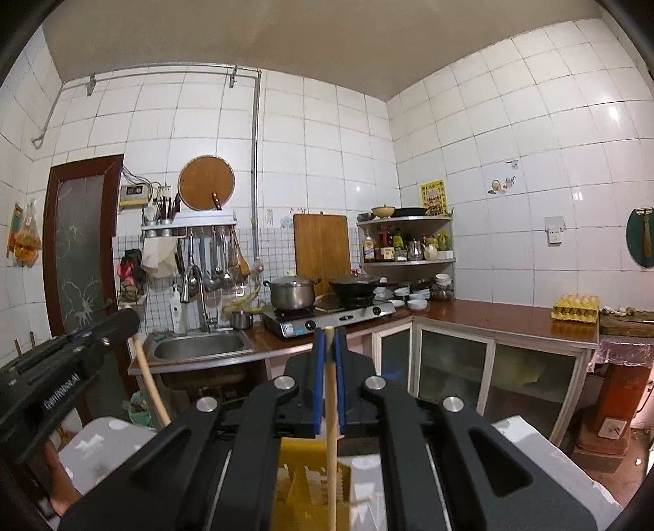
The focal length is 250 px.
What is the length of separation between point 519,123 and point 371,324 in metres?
1.680

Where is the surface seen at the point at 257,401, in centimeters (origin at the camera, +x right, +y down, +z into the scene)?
(-2.1, 4.0, 6.6)

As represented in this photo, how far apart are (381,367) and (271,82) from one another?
7.216ft

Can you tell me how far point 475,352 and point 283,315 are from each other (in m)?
1.027

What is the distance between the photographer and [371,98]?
2.082m

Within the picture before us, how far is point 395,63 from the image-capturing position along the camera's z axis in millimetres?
1520

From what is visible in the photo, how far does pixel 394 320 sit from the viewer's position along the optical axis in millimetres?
1401

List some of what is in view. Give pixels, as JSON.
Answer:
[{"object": "grey patterned cloth", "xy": [106, 445]}, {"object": "egg tray", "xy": [576, 306]}, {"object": "yellow basket", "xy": [315, 486]}]

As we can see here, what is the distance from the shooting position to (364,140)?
6.634 feet

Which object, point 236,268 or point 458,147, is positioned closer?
point 236,268

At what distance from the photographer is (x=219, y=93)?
1.379 meters

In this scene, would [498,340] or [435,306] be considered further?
[435,306]

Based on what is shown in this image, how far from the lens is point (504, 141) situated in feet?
4.108

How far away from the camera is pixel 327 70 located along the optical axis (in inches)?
64.15

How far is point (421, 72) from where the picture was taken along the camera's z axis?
1.606 m

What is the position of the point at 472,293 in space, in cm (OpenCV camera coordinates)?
(107.7, 18.5, 165.4)

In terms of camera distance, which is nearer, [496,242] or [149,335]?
[149,335]

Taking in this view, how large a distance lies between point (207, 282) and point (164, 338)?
409 millimetres
